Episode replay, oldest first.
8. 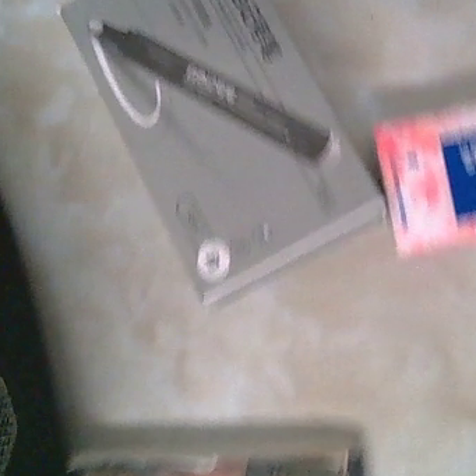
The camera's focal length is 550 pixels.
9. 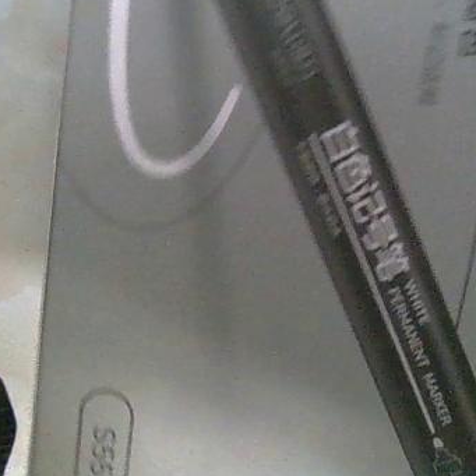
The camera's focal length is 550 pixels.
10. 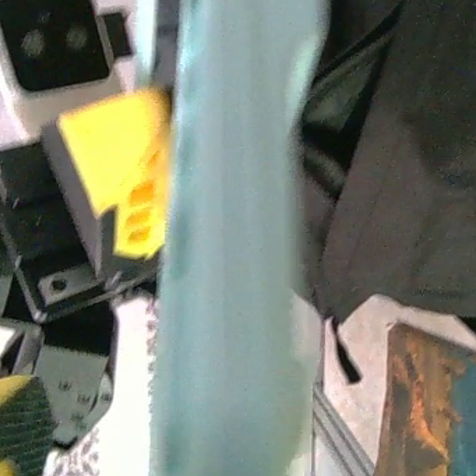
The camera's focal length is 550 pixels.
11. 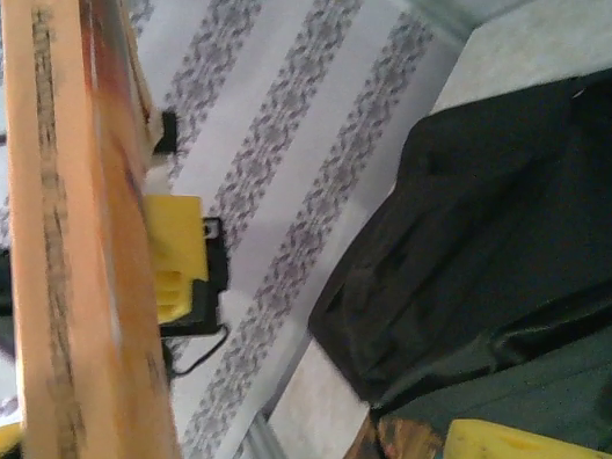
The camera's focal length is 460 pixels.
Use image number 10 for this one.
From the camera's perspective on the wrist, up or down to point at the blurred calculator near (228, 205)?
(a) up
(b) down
(a)
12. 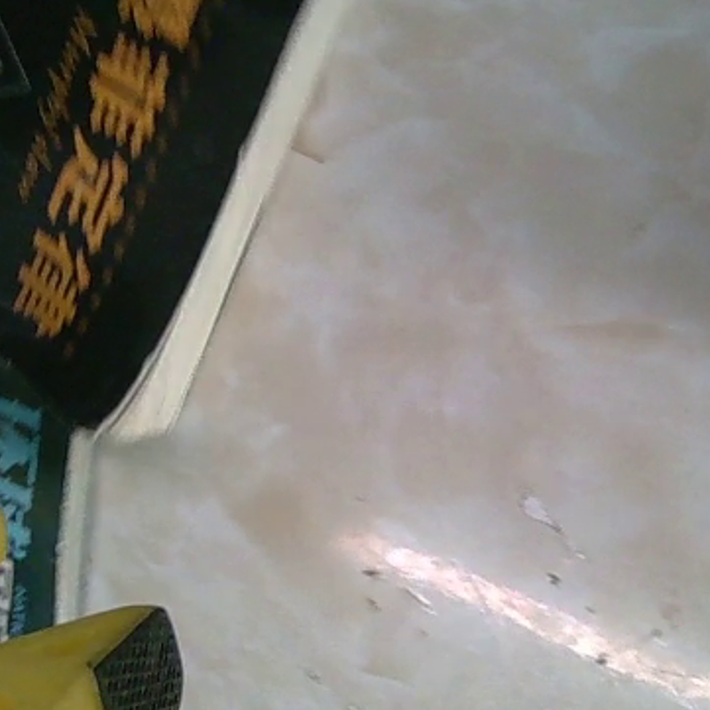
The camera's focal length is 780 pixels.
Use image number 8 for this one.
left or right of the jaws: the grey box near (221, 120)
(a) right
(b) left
(b)
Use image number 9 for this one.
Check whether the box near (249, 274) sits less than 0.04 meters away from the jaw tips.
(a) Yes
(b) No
(a)
